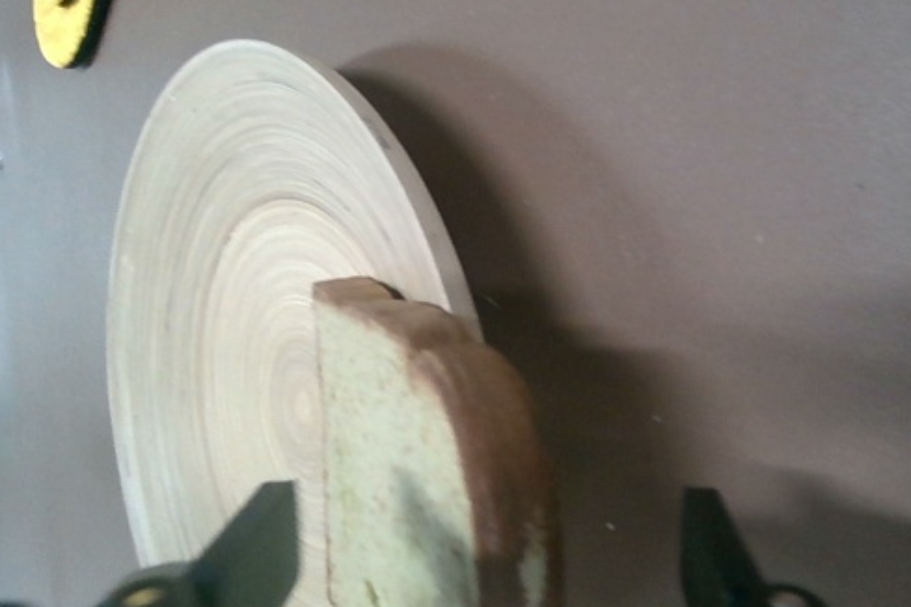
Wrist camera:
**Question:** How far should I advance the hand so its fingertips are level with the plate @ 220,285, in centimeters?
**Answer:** Around 18.6 centimeters forward.

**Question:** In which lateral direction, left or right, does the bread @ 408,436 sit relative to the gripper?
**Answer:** Confirmed: left.

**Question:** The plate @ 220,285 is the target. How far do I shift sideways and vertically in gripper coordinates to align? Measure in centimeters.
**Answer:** Shift 14.2 centimeters left and 2.2 centimeters up.

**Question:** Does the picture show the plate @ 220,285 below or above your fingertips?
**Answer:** The plate @ 220,285 appears above the fingertips in the picture.

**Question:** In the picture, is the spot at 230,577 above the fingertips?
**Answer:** No.

